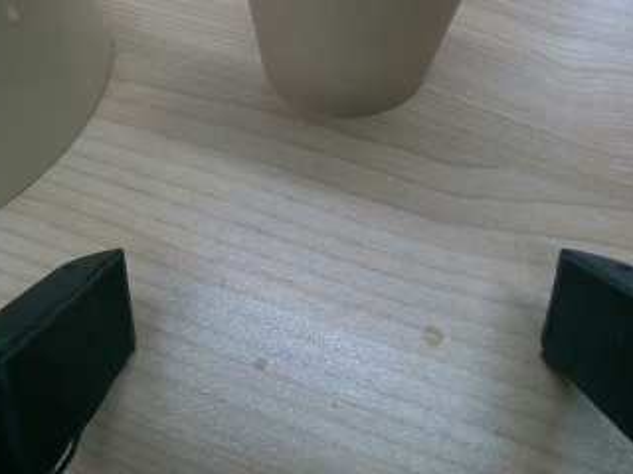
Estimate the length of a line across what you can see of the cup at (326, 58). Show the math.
True span ≈ 4.7 cm
Endpoints: (262, 58), (432, 58)
Apparent span = 432 - 262 = 170 px
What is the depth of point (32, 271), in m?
0.104
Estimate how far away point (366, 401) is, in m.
0.091
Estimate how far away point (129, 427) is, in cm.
8.9
